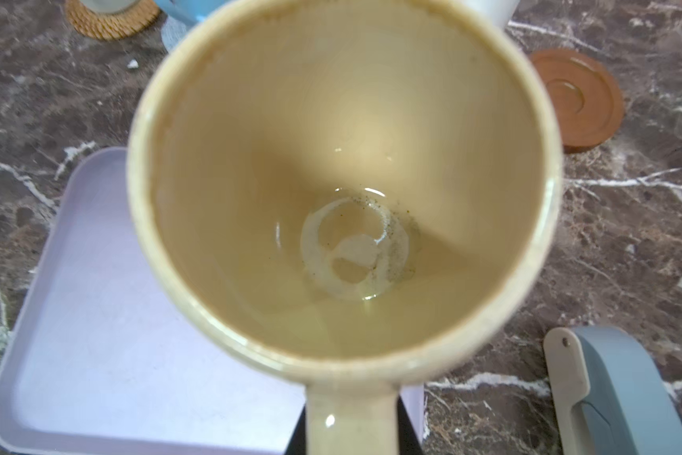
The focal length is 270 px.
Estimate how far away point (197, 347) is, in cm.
20.8
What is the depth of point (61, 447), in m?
0.186
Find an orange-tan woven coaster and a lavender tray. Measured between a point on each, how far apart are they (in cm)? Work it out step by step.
Orange-tan woven coaster: pixel (119, 25), depth ≈ 28.9 cm
Lavender tray: pixel (113, 385), depth ≈ 20.1 cm
Difference in the image plane ≈ 32.8 cm
Depth difference = 28.9 - 20.1 = 8.8 cm
Distance = √(difference in the image plane² + depth difference²) = √(32.8² + 8.8²) = 34.0 cm
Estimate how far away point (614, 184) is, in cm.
25.0
